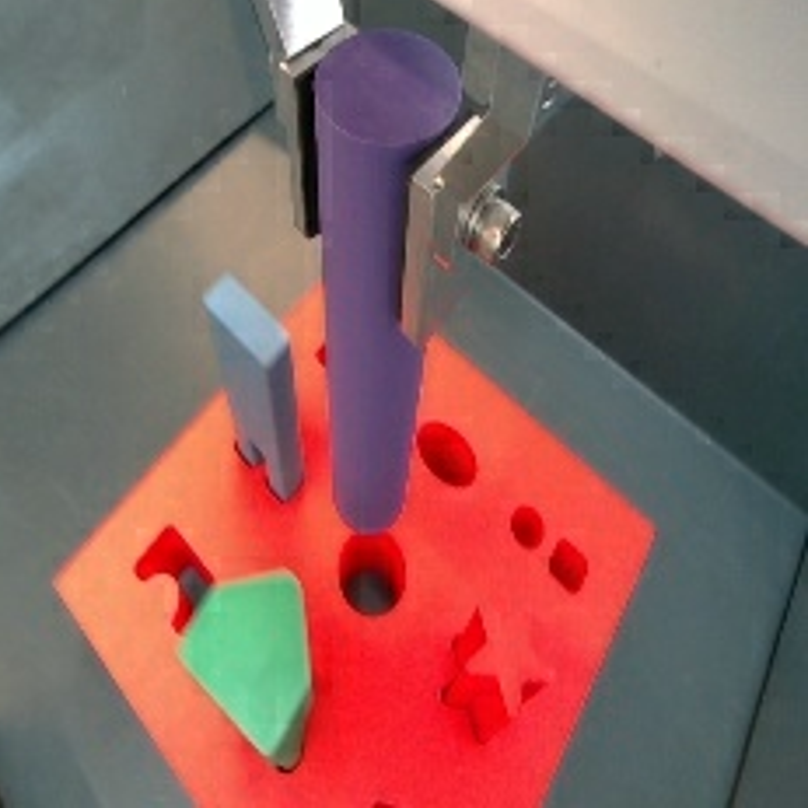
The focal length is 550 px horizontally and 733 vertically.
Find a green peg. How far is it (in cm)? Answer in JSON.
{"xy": [253, 666], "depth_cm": 16.9}
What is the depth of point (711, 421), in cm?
37.6
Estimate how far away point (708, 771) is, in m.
0.295
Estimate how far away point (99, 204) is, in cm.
43.9
